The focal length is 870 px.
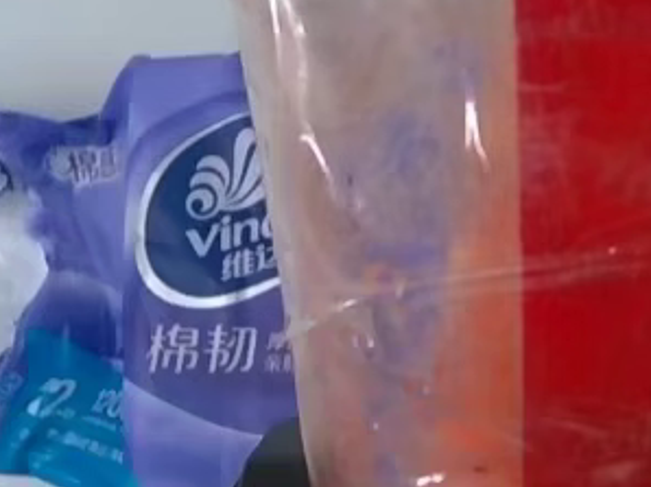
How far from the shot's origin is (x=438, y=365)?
0.194 ft

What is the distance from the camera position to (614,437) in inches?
2.21

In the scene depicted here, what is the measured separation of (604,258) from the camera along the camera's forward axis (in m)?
0.055

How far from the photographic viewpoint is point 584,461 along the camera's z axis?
0.057 m

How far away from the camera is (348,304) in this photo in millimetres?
62

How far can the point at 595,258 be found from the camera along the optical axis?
5.5 cm

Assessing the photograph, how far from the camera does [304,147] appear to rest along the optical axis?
63mm

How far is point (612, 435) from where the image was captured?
5.6 centimetres
